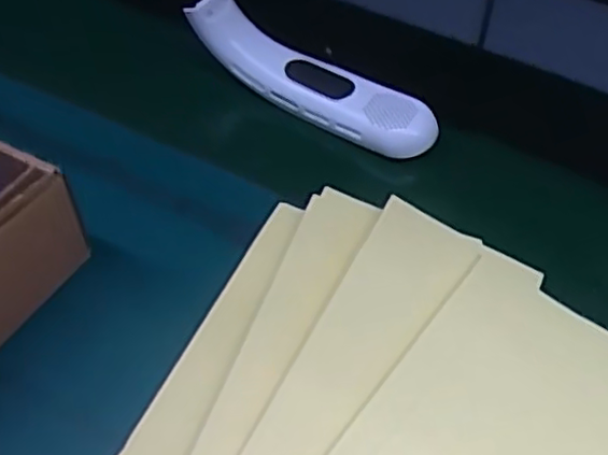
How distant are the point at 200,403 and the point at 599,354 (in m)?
0.23

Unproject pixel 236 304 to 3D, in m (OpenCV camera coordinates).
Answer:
(-0.038, 0.045, 0.418)

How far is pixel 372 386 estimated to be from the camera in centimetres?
37.3

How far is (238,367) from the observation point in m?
0.39

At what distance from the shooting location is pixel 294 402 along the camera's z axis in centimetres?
36.7

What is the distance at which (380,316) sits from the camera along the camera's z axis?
40.0cm

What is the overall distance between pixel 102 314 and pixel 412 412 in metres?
0.18

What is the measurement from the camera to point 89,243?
0.45 m

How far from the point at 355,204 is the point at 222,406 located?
15.8 cm

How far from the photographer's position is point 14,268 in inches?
15.40

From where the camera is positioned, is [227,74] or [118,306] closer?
[118,306]

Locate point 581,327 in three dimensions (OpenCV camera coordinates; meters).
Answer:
(0.165, 0.059, 0.401)

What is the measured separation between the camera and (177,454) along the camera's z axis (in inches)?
14.11

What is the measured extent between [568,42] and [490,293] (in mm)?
1315

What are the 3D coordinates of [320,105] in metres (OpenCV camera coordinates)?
(0.013, -0.091, 0.532)

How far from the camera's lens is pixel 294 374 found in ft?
1.24

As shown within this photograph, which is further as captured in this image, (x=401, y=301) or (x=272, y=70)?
(x=272, y=70)

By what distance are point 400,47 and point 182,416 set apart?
1.09m

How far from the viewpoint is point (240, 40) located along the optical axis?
0.55 m

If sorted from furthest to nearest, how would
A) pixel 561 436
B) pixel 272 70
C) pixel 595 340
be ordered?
pixel 272 70 > pixel 595 340 > pixel 561 436

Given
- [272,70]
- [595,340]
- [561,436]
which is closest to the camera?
[561,436]

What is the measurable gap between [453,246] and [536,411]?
11.4 centimetres

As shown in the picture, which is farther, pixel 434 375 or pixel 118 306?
pixel 118 306
